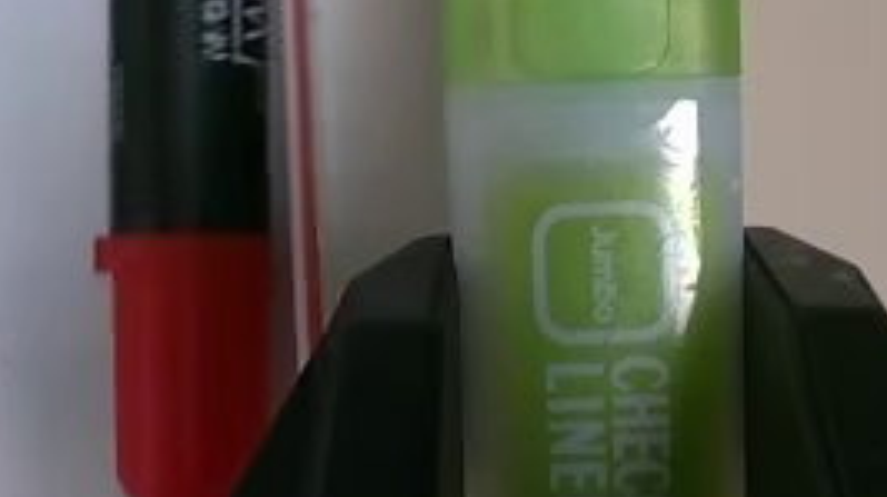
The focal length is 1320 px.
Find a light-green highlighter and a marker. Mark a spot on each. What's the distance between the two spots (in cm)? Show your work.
Light-green highlighter: pixel (595, 95), depth ≈ 10.7 cm
Marker: pixel (191, 28), depth ≈ 14.6 cm
Difference across the image ≈ 4.3 cm
Depth difference = 14.6 - 10.7 = 3.9 cm
Total distance = sqrt(difference across the image^2 + depth difference^2) = sqrt(4.3^2 + 3.9^2) = 5.8 cm
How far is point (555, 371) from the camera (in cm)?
10.9
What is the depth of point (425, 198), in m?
0.16
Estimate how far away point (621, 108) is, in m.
0.11
